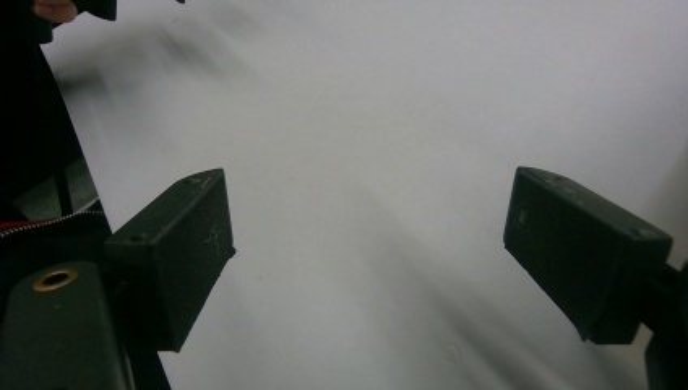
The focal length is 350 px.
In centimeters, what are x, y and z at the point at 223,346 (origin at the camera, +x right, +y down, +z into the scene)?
(-5.4, 6.8, 15.7)

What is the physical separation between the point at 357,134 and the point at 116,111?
0.218 metres

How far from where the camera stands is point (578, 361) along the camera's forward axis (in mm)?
123

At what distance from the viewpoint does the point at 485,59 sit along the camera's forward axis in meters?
0.228

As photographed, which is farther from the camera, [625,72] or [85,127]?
[85,127]

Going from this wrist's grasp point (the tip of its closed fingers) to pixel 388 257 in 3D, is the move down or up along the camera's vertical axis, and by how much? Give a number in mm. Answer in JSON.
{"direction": "down", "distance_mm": 23}

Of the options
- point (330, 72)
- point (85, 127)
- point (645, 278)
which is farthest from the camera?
point (85, 127)

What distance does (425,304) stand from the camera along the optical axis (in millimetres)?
147

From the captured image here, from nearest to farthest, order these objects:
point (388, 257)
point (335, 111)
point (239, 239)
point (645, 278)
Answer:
point (645, 278) → point (388, 257) → point (239, 239) → point (335, 111)

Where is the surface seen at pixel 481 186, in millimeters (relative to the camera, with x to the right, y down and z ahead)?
(68, -4, 174)

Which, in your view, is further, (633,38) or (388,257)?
(633,38)

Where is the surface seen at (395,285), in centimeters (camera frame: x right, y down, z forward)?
(2.3, 4.0, 15.5)

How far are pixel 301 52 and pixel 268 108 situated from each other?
0.064 m

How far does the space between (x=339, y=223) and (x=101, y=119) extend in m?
0.242

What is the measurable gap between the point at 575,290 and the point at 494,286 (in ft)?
0.230

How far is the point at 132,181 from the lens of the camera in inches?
9.37

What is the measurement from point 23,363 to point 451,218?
0.153 meters

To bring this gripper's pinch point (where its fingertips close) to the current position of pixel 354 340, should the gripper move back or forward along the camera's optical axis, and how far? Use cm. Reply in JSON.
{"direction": "forward", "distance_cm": 3.3}

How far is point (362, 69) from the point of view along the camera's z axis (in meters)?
0.251

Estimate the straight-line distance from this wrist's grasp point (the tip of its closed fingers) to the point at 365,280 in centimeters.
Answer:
5.7

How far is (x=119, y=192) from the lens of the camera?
23.5 cm

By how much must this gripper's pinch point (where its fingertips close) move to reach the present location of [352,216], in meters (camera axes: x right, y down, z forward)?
(-0.004, 0.005, 0.069)

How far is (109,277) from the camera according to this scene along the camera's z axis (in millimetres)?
69

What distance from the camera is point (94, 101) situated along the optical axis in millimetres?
311

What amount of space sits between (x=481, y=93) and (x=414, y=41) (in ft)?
0.246

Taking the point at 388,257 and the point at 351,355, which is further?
the point at 388,257

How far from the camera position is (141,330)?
70 millimetres
